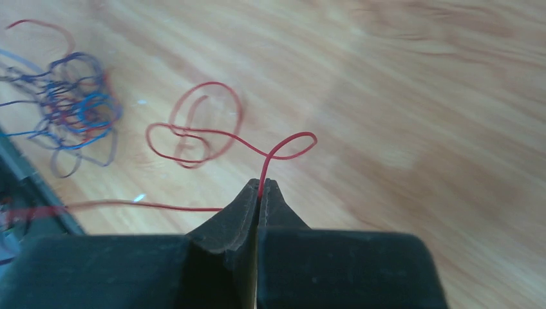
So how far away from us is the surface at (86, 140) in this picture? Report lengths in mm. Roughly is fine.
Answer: 340 mm
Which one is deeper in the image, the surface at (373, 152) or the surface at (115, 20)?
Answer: the surface at (115, 20)
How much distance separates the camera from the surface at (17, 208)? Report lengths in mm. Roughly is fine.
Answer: 447 mm
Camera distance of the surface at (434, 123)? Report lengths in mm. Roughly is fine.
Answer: 157 mm
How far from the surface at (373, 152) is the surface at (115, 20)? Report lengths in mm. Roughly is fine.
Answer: 289 mm
